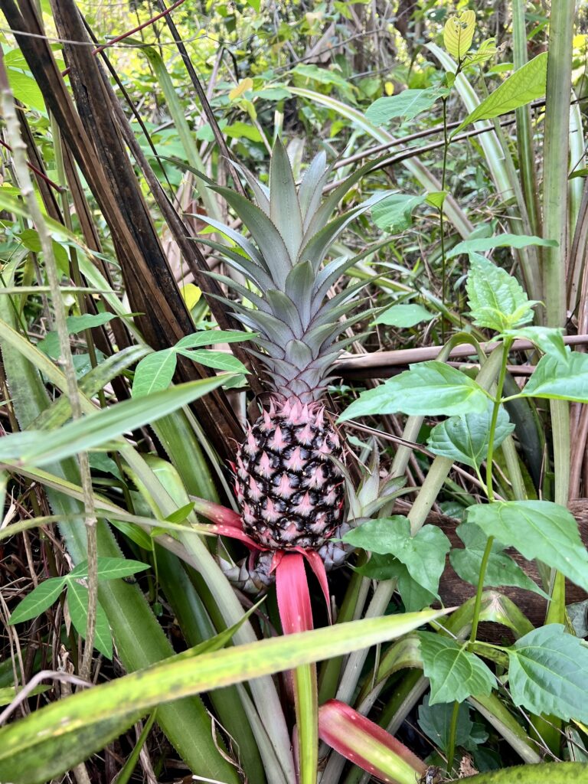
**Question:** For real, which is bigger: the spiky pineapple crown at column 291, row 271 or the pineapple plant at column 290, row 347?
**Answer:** the pineapple plant

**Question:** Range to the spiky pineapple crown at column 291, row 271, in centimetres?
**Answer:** 45.8 cm

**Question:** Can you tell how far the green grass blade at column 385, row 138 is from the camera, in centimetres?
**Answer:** 74.1 cm

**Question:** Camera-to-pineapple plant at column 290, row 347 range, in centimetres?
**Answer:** 48.7 cm

